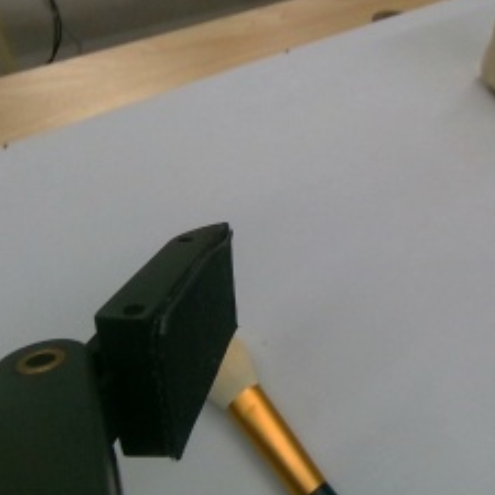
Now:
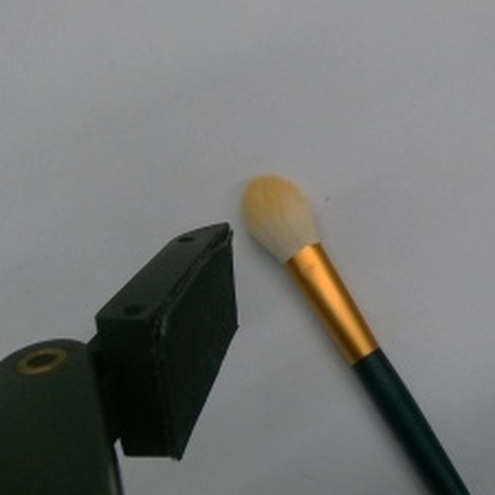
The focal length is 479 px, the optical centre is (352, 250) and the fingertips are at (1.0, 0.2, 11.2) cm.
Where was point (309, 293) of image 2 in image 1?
[251, 436]
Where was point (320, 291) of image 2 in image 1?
[262, 432]
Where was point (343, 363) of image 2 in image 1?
out of view
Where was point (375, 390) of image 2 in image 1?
out of view
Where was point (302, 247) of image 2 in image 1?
[242, 390]
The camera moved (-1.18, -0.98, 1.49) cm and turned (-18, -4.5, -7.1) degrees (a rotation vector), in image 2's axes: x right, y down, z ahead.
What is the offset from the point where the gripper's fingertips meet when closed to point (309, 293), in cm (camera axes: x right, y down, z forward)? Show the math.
In image 1: (251, 436)
Lens distortion: small
With the camera's turn undone = (251, 436) rotated by (18, 4.5, 7.1) degrees = (283, 266)
Parallax in y = 266 - 293 = -27 px
Pixels from centre = 266 - 250 = 16 px
Depth = (focal length * move down - pixels from centre * move ahead) / parallax = (479 * (-0.98) - 16 * 1.49) / (-27) = (-469.42 - 23.84) / (-27) = -493.26 / (-27) = 18.3 cm
Right of the camera = (x - centre x) * depth / focal length = (309 - 352) * 18.3 / 479 = -1.6 cm
Down from the camera = (y - centre y) * depth / focal length = (293 - 250) * 18.3 / 479 = 1.6 cm
Offset = (right, down, depth) - fingertips = (-1.6, 1.6, 18.3) - (1.0, 0.2, 11.2) = (-2.6, 1.4, 7.1) cm
Would the fingertips close on that exact spot? no
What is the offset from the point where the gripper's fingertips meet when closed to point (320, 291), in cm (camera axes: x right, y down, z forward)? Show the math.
In image 1: (262, 432)
Lens distortion: small
With the camera's turn undone = (262, 432) rotated by (18, 4.5, 7.1) degrees = (294, 263)
Parallax in y = 263 - 291 = -28 px
Pixels from centre = 263 - 250 = 13 px
Depth = (focal length * move down - pixels from centre * move ahead) / parallax = (479 * (-0.98) - 13 * 1.49) / (-28) = (-469.42 - 19.37) / (-28) = -488.79 / (-28) = 17.5 cm
Right of the camera = (x - centre x) * depth / focal length = (320 - 352) * 17.5 / 479 = -1.2 cm
Down from the camera = (y - centre y) * depth / focal length = (291 - 250) * 17.5 / 479 = 1.5 cm
Offset = (right, down, depth) - fingertips = (-1.2, 1.5, 17.5) - (1.0, 0.2, 11.2) = (-2.2, 1.3, 6.3) cm
Would the fingertips close on that exact spot? no
